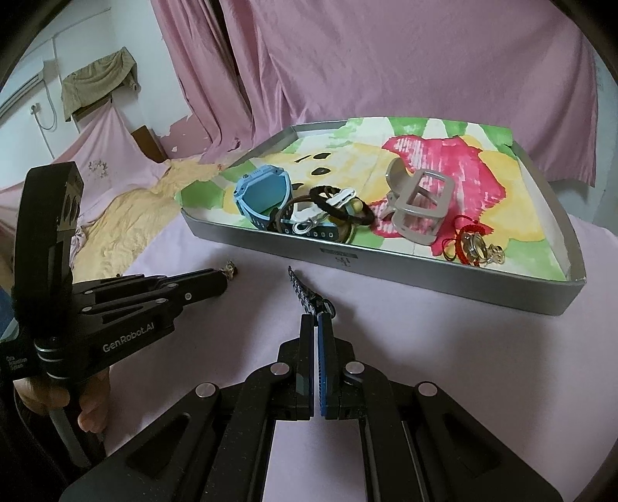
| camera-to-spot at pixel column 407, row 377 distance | 4.2 in. |
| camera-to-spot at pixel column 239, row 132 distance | 52.5 in. |
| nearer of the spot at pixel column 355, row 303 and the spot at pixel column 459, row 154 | The spot at pixel column 355, row 303. |
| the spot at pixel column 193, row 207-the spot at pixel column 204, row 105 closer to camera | The spot at pixel column 193, row 207. |
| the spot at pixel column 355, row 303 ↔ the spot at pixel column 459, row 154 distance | 9.1 in. |
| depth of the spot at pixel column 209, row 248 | 8.7 in. |
